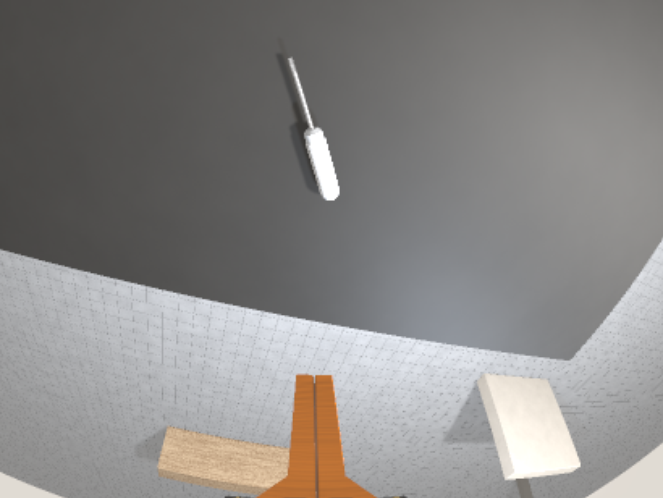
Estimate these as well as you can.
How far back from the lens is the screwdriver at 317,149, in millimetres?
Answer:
Around 287 millimeters.
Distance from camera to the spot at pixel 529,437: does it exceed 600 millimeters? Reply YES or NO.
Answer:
YES.
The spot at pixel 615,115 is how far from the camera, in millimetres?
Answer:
Around 287 millimeters.
